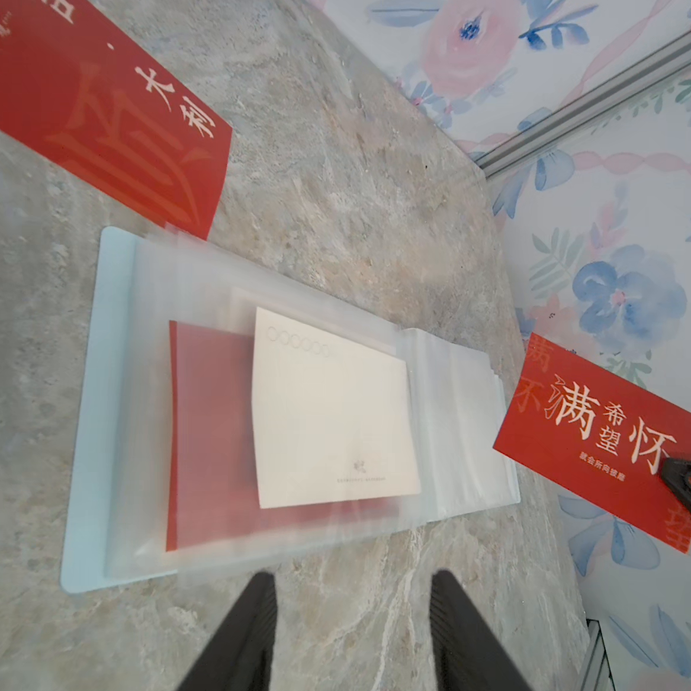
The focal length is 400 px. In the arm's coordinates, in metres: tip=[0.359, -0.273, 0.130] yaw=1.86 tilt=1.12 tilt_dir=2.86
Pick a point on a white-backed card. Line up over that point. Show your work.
White-backed card: at (333, 440)
Where the gripper would land: (163, 566)
Offset right in the picture ≈ 0.079 m
Offset up in the picture ≈ 0.057 m
Picture right, in the arm's axes = (cos(yaw), sin(yaw)) = (cos(1.86), sin(1.86)) = (-0.285, 0.958)
Picture up, in the arm's axes = (-sin(yaw), cos(yaw)) = (-0.958, -0.285)
Move = offset right · picture right + offset up · picture up = 0.079 · (-0.285, 0.958) + 0.057 · (-0.958, -0.285) = (-0.077, 0.059) m
New position = tip + move = (0.359, -0.273) + (-0.077, 0.059) = (0.282, -0.214) m
Distance to move = √((-0.077)² + 0.059²) = 0.097 m
Lined up before the move (within 0.02 m)? 0.097 ≥ 0.02, so no
